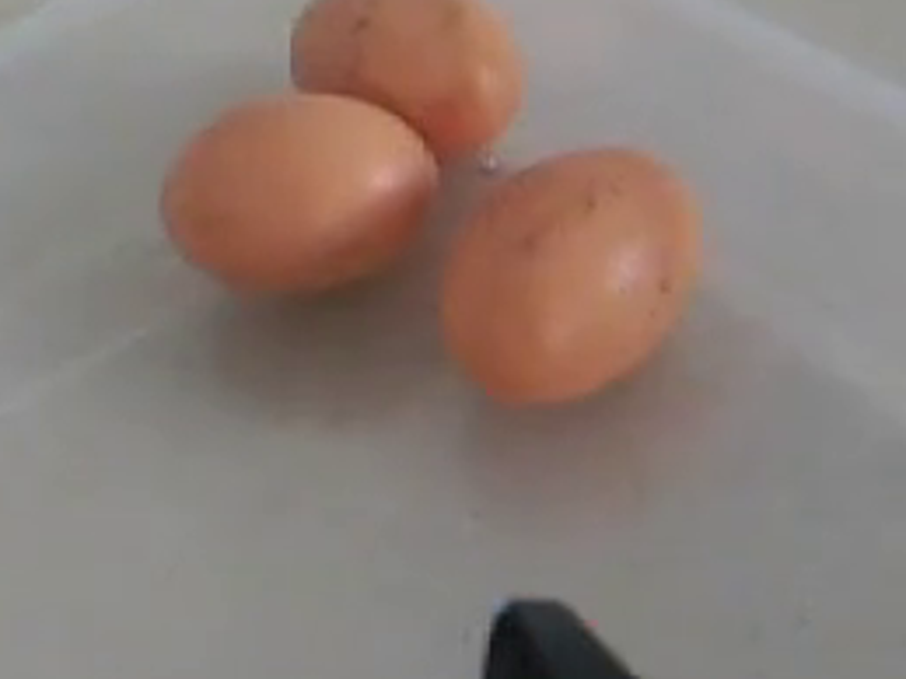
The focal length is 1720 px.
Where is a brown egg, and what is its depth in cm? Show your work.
Position in the image: (568, 285)
Edge pixels: (446, 276), (690, 276)
Size in the image = 690 − 446 = 244 px
Real size ≈ 4.4 cm
Distance = focal length × real size ÷ size in the image = 1720 × 4.4 ÷ 244 = 31.0 cm
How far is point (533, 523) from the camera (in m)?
0.322
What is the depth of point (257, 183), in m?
0.349
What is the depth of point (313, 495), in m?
0.340
